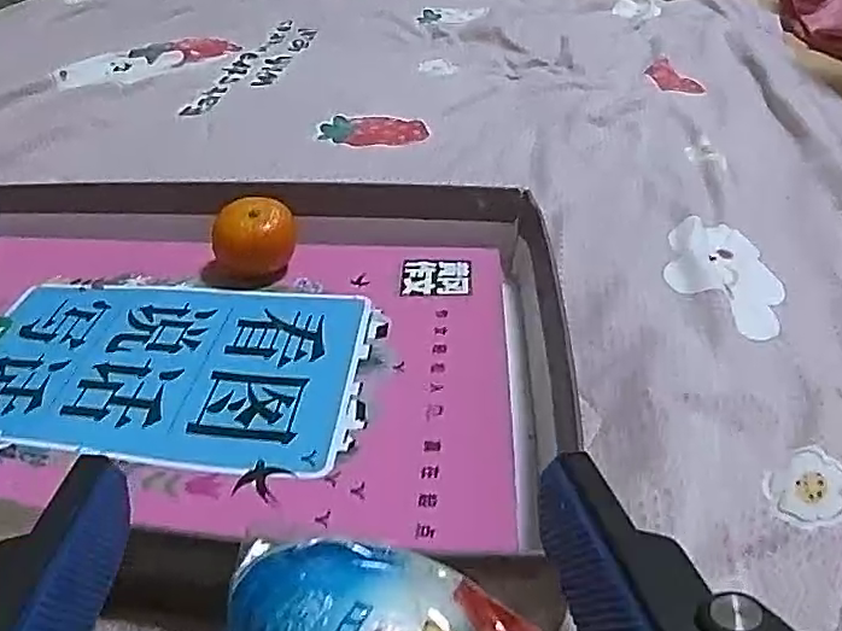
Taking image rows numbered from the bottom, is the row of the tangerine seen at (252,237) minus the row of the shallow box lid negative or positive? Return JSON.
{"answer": "positive"}
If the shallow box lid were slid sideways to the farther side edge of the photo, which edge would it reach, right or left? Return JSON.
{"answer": "left"}
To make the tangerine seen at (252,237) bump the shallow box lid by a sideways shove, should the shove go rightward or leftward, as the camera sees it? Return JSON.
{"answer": "rightward"}
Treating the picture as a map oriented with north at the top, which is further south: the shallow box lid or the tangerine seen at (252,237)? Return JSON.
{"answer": "the shallow box lid"}
